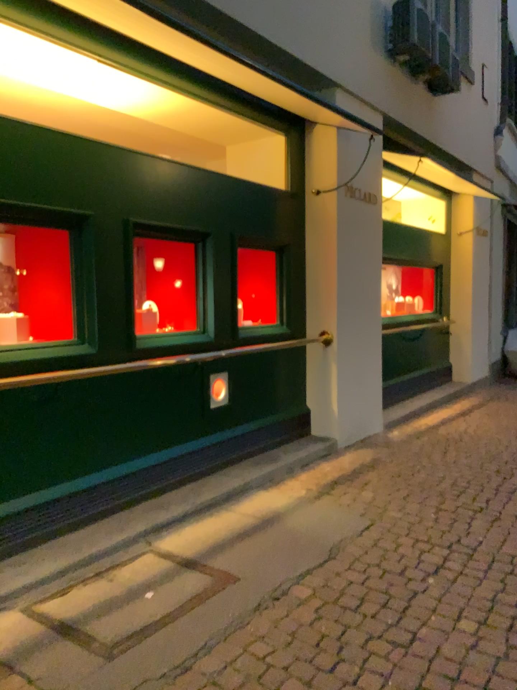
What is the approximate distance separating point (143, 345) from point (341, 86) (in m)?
2.84

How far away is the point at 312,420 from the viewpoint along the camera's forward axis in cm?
497

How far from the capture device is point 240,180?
4.39 meters

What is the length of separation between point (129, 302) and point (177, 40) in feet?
4.74

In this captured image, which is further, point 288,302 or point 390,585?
point 288,302

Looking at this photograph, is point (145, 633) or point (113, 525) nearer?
point (145, 633)

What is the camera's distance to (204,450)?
409 centimetres

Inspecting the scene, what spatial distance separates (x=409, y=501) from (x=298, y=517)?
82 cm

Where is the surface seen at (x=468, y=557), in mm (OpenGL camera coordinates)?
(1100, -1147, -3004)

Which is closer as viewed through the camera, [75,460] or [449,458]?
[75,460]

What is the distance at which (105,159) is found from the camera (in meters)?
3.29

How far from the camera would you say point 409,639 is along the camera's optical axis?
90.4 inches

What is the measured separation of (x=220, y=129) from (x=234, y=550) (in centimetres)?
309

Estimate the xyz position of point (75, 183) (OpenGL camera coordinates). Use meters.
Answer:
(-0.98, 0.83, -3.12)

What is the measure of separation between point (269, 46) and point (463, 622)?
3715 mm

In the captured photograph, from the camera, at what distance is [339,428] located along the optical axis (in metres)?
4.89

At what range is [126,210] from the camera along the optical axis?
3.44m

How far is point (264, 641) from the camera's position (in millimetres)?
2225

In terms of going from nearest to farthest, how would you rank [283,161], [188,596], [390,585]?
[188,596] < [390,585] < [283,161]

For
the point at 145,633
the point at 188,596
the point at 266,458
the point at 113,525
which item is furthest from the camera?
the point at 266,458

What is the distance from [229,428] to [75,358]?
1.54 meters

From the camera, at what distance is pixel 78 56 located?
3.31 metres

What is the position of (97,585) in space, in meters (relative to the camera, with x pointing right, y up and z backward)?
(-0.73, -1.12, -2.61)
